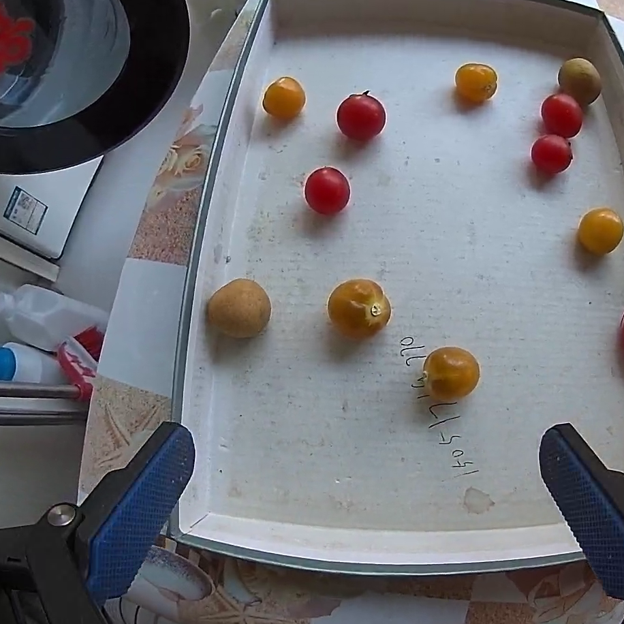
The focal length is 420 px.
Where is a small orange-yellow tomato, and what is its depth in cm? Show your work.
Location: (360, 308)
Opposite edges: (344, 281), (371, 335)
Size in the image = √((371 − 344)² + (335 − 281)²) = 60 px
True size ≈ 2.3 cm
Depth = focal length × true size ÷ size in the image = 420 × 2.3 ÷ 60 = 16.1 cm
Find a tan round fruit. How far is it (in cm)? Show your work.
Location: (238, 308)
Opposite edges: (215, 292), (266, 326)
Size in the image = √((266 − 215)² + (326 − 292)²) = 61 px
True size ≈ 2.4 cm
Depth = focal length × true size ÷ size in the image = 420 × 2.4 ÷ 61 = 16.5 cm
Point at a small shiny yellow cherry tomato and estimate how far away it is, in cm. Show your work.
Location: (450, 369)
Opposite edges: (451, 347), (451, 398)
Size in the image = 398 − 347 = 51 px
True size ≈ 1.9 cm
Depth = focal length × true size ÷ size in the image = 420 × 1.9 ÷ 51 = 15.6 cm
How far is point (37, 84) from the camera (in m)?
0.52
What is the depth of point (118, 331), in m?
0.18
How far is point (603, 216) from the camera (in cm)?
16.6
